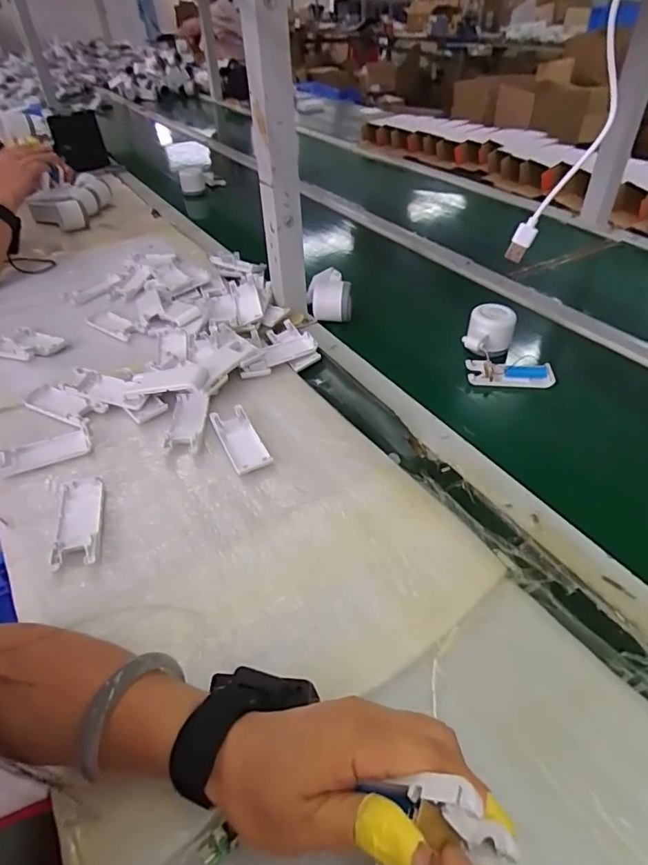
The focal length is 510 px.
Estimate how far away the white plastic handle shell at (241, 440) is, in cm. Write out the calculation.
Edges: (213, 412), (244, 475)
True span ≈ 7.7 cm
Span in the image = √((244 − 213)² + (475 − 412)²) = 70 px
Distance from the camera = focal length × true span / span in the image = 510 × 7.7 / 70 = 56.1 cm
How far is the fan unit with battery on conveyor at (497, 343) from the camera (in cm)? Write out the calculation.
Edges: (465, 365), (551, 365)
True span ≈ 11.1 cm
Span in the image = 551 − 465 = 86 px
Distance from the camera = focal length × true span / span in the image = 510 × 11.1 / 86 = 65.8 cm
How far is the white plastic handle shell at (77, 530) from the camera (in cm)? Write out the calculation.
Edges: (93, 477), (86, 564)
True span ≈ 8.3 cm
Span in the image = √((93 − 86)² + (564 − 477)²) = 87 px
Distance from the camera = focal length × true span / span in the image = 510 × 8.3 / 87 = 48.7 cm
